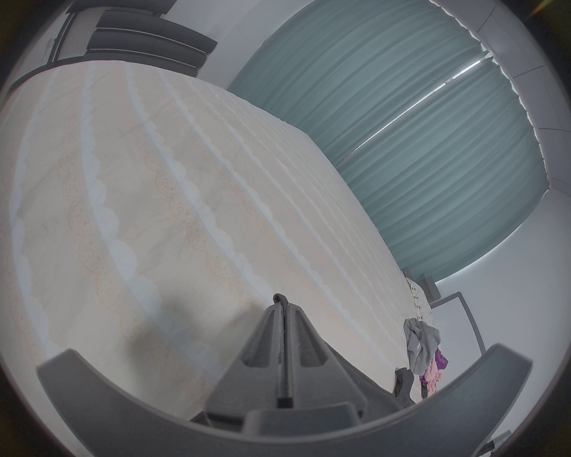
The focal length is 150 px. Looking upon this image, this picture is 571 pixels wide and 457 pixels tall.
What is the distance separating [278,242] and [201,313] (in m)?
0.119

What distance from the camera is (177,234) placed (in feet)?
0.354

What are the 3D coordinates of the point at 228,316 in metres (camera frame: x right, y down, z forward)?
(-0.043, 0.067, 0.105)

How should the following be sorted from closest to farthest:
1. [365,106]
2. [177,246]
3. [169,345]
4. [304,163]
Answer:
[169,345], [177,246], [304,163], [365,106]

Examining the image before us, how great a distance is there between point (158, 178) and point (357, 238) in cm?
50.8

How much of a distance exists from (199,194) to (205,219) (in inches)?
1.18

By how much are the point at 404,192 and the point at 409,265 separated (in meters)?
0.829

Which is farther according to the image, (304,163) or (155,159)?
(304,163)

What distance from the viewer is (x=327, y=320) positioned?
0.584ft

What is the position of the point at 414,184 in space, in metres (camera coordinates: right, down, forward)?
(1.207, -0.415, 1.137)

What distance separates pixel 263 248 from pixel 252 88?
212.6 cm

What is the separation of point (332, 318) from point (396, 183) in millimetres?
1511

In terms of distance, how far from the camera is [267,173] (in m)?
0.263

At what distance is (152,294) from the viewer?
0.076 m

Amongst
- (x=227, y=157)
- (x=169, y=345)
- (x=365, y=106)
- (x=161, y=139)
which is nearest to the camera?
(x=169, y=345)

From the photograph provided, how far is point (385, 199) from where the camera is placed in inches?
51.20

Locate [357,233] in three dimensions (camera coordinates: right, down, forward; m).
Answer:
(0.264, 0.016, 0.524)

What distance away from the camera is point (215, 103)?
0.905 feet

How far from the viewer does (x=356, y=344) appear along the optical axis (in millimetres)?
192

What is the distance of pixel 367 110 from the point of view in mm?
1074

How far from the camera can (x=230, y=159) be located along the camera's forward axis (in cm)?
20.7

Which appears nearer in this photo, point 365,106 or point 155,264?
point 155,264

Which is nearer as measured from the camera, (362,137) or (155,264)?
(155,264)
